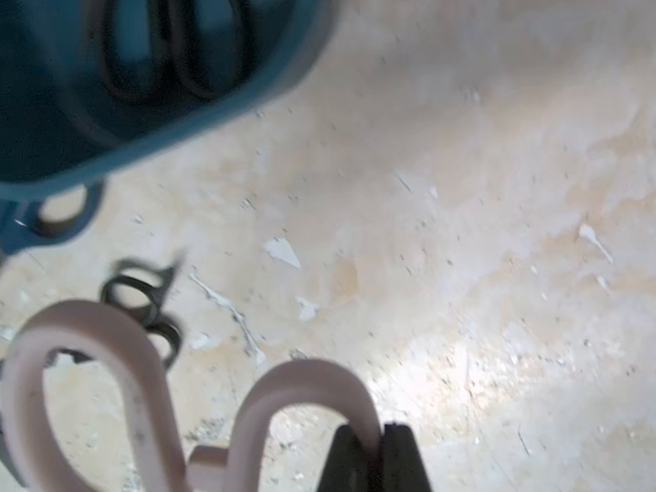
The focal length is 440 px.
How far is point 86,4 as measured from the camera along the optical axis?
0.670ft

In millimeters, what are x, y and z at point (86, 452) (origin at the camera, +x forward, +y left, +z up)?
(265, 131, -104)

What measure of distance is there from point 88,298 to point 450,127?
0.200 metres

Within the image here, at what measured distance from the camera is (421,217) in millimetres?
202

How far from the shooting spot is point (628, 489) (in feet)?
0.685

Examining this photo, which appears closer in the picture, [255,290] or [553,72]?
[553,72]

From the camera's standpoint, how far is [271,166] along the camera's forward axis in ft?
0.691

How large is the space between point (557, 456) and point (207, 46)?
0.241m

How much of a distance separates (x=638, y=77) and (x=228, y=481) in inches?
7.84

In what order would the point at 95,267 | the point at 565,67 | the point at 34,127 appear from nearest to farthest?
the point at 565,67 → the point at 34,127 → the point at 95,267

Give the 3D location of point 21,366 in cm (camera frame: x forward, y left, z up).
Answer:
(9.6, 6.1, -2.2)

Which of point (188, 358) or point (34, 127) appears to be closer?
point (34, 127)

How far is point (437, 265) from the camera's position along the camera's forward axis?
0.205 meters

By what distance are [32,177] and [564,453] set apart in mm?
250

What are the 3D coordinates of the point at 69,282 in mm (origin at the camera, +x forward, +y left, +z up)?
(245, 134, -16)

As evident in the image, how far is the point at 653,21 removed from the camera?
0.165 meters

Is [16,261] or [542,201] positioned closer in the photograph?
[542,201]

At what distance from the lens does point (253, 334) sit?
0.230 meters

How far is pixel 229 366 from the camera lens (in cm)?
23.7

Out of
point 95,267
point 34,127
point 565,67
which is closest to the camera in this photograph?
point 565,67

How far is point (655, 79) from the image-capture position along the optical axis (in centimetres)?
17.0

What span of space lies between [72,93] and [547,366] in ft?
0.829

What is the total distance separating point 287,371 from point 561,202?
15.3 centimetres
